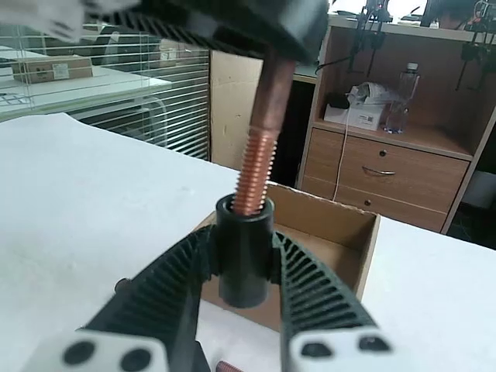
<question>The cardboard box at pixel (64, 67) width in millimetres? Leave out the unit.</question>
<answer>58</answer>
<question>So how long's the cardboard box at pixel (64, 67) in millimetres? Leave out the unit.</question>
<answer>187</answer>
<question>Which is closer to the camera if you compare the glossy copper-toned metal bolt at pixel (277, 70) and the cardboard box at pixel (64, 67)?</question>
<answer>glossy copper-toned metal bolt</answer>
